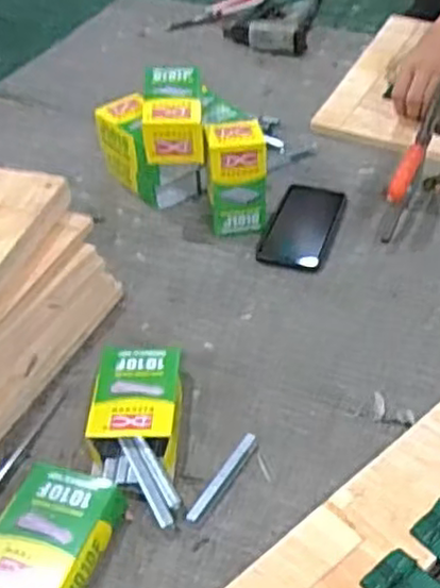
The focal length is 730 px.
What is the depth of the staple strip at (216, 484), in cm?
64.0
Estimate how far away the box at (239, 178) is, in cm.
85.7
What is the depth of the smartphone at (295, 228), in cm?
90.2
